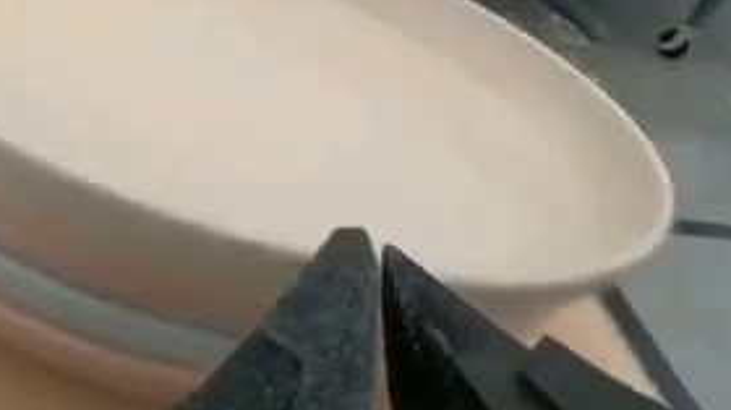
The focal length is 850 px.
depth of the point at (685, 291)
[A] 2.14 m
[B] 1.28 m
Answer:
[A]
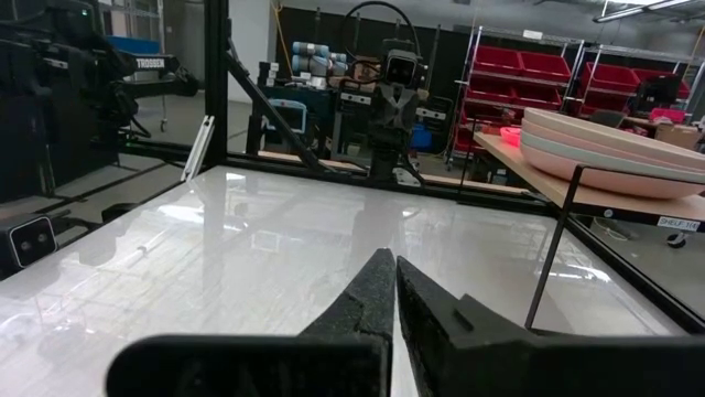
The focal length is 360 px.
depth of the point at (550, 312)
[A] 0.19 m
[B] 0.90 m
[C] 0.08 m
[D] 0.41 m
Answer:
[D]
